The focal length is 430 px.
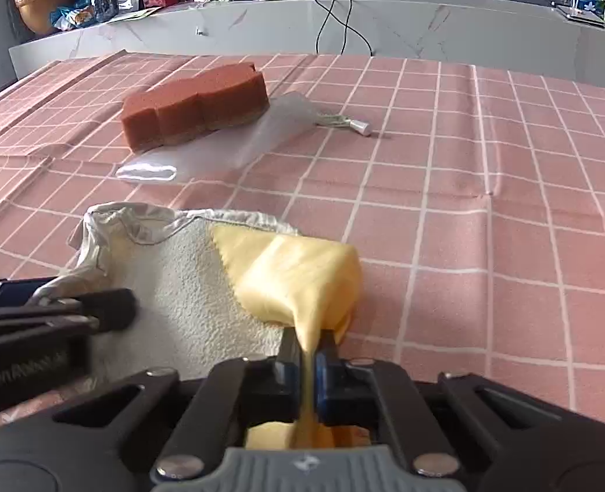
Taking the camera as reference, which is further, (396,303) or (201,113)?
(201,113)

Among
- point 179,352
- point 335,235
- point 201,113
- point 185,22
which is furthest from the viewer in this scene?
point 185,22

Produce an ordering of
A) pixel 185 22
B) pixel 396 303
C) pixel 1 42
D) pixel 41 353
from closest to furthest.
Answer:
pixel 41 353 → pixel 396 303 → pixel 185 22 → pixel 1 42

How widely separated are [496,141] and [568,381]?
0.197 metres

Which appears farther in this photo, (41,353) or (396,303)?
(396,303)

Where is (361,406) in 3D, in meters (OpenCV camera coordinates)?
(0.012, 0.034, 0.087)

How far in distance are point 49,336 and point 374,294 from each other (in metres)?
0.137

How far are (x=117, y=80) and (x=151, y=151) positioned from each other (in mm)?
268

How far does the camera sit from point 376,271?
207 millimetres

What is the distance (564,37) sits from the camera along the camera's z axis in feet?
3.519

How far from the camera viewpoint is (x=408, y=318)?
183 mm

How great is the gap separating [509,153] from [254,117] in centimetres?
19.1

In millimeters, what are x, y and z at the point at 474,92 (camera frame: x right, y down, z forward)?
(157, -140, 360)

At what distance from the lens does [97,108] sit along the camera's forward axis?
1.399ft

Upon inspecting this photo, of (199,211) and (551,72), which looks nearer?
(199,211)

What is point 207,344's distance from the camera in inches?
6.41

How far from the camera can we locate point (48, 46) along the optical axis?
1.728 m

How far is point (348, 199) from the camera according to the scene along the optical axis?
252mm

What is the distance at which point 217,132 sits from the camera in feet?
1.041

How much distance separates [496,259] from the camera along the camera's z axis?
0.203 m

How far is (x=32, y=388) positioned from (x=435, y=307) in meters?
0.159

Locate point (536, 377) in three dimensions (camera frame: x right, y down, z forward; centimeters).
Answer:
(9.4, 5.4, 15.2)

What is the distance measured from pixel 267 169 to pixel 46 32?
2207 millimetres
